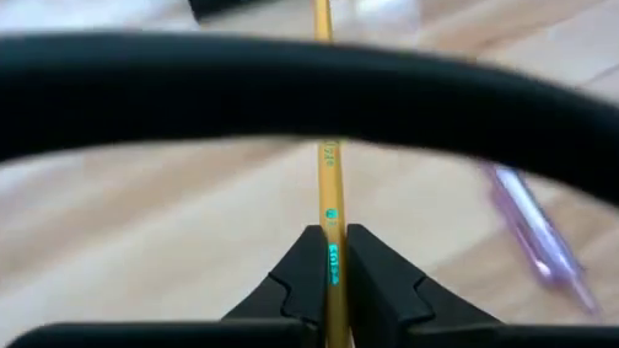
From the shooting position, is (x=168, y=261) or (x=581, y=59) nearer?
(x=168, y=261)

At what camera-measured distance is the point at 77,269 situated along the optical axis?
0.190 m

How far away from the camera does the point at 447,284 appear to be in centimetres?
15.6

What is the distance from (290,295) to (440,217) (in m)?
0.124

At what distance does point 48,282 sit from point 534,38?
0.966 ft

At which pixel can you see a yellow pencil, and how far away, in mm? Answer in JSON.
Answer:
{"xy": [330, 180], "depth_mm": 112}

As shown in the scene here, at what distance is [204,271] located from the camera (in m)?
0.178

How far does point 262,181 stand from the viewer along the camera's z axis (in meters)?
0.205

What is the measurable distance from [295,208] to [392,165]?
0.052 metres

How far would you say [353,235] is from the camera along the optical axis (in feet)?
0.319

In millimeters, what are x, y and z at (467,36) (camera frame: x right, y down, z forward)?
(98, -85, 248)

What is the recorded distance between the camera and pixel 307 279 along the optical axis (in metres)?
0.073

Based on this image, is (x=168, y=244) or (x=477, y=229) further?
(x=168, y=244)

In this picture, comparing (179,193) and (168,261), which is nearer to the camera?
(168,261)

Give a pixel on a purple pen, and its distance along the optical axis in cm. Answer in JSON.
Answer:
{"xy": [533, 237], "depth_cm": 16.2}

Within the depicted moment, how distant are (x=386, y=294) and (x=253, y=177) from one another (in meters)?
0.147

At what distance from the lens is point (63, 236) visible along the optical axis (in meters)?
0.204

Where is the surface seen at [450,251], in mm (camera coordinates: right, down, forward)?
(58, 32, 164)

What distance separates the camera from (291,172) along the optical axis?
8.07 inches
